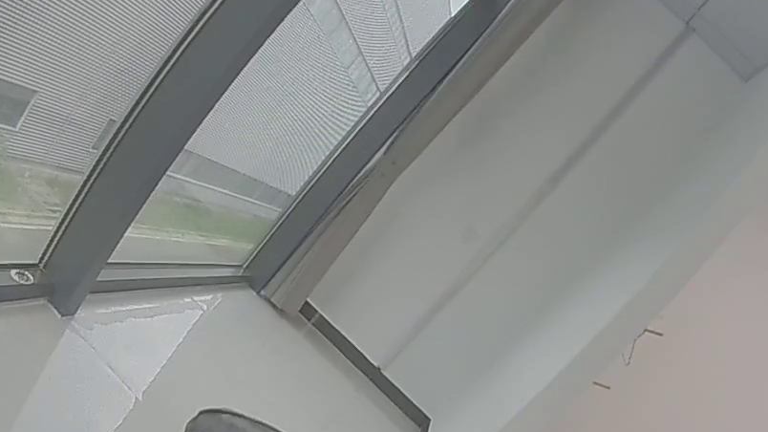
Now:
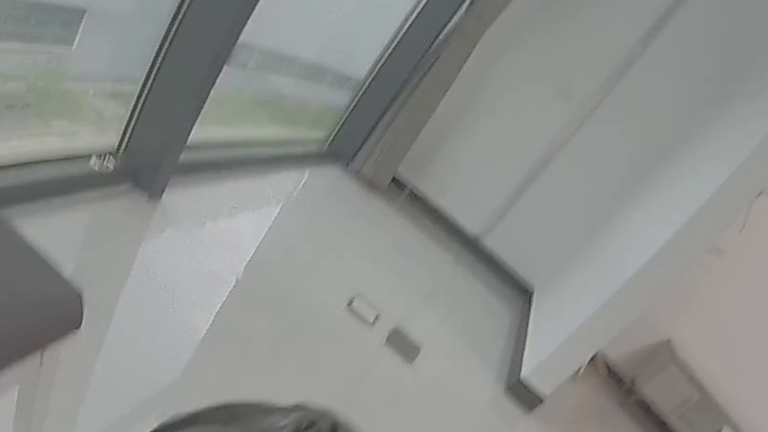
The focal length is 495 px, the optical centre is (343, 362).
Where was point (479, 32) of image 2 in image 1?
[394, 177]
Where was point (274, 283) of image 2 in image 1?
[174, 408]
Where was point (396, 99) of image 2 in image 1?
[312, 232]
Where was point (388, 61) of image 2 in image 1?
[308, 196]
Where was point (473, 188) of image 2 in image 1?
[378, 320]
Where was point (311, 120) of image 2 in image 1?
[236, 234]
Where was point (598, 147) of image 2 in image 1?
[497, 288]
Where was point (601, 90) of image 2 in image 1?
[502, 236]
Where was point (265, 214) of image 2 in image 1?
[173, 336]
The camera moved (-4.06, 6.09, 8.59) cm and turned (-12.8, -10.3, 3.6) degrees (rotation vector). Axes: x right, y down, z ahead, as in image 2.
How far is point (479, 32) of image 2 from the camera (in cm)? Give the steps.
Match in image 1: (394, 177)
Lens distortion: too large to triangulate
Depth by eye ≈ 215.0 cm
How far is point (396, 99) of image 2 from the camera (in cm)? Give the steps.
Match in image 1: (312, 232)
Lens distortion: too large to triangulate
Depth by eye ≈ 238.8 cm
